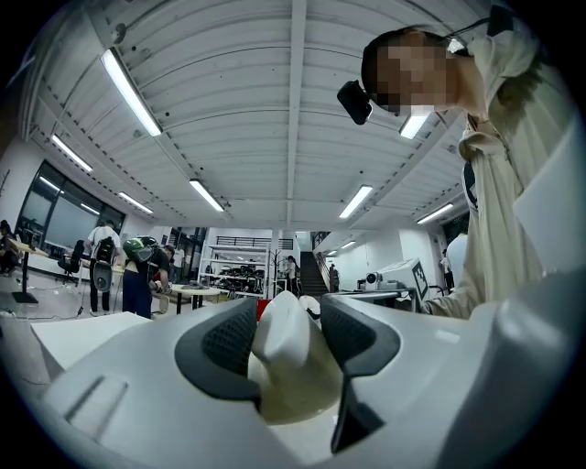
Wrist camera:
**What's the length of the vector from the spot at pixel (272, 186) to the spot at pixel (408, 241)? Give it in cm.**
Somewhere around 427.8 cm.

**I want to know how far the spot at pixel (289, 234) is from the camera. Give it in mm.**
Looks like 6144 mm.

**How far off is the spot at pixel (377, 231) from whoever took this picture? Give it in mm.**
Approximately 4500 mm.

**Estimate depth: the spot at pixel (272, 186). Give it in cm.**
I'd say 272.8 cm.

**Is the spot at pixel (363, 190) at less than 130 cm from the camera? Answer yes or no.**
no

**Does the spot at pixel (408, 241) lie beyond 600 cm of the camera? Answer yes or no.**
no

